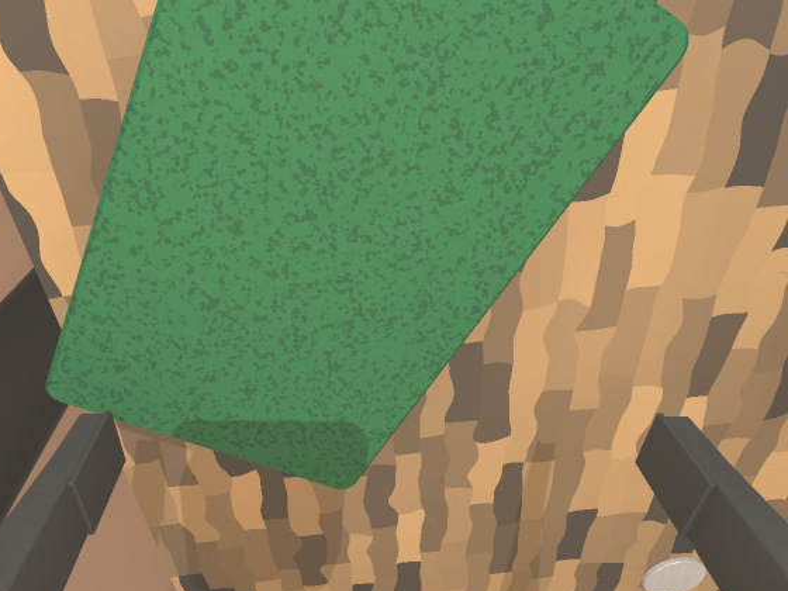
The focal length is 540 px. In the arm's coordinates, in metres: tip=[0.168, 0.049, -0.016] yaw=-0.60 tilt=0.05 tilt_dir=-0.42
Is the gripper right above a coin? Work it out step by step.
Coin: pixel (673, 576)
Going straight down, the gripper lands at: (378, 406)
Offset right in the picture ≈ 0.123 m
Offset up in the picture ≈ -0.114 m
Picture right, in the arm's axes = (cos(yaw), sin(yaw)) = (cos(-0.60), sin(-0.60)) = (0.825, -0.565)
Picture up, in the arm's axes = (-sin(yaw), cos(yaw)) = (0.565, 0.825)
Move = offset right * picture right + offset up * picture up = 0.123 * (0.825, -0.565) + (-0.114) * (0.565, 0.825) = (0.037, -0.164) m
New position = tip + move = (0.168, 0.049) + (0.037, -0.164) = (0.205, -0.115) m
Length of the move = sqrt(0.037^2 + (-0.164)^2) = 0.168 m
Lined up (within 0.02 m)? 0.168 >= 0.02, so no
